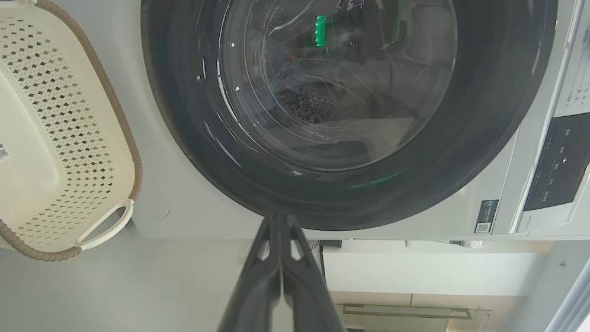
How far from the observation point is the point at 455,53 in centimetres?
34.5

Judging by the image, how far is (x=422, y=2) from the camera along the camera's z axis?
34.0 centimetres

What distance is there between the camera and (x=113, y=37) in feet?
1.193

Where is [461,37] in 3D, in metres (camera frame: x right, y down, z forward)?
(0.180, -0.139, 0.332)

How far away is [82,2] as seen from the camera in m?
0.344

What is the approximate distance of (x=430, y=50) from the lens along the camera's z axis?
36.4 cm

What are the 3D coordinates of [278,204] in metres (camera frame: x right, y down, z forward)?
(-0.025, 0.058, 0.429)

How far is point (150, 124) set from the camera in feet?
1.376

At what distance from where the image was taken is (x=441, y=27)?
0.345m

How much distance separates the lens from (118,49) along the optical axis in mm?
370

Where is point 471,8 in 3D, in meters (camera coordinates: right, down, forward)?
(0.180, -0.160, 0.312)

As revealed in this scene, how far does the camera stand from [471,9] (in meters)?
0.313
